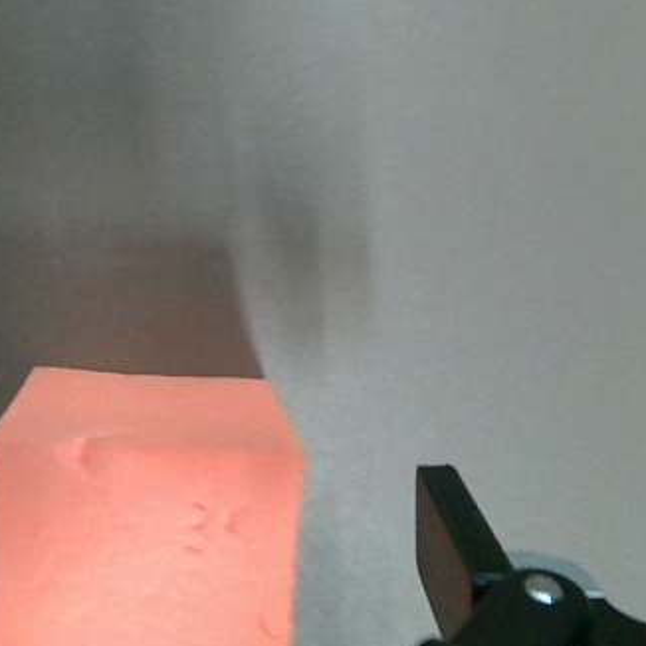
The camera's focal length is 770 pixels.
By how much, and which way, is the orange block at 145,492 off to the side of the gripper? Reply in plain English.
0.8 cm to the left, approximately.
What vertical offset, in the gripper frame, lies between the orange block at 145,492 and the gripper's approach axis? Reply in plain English.
0.9 cm up in the tool frame.
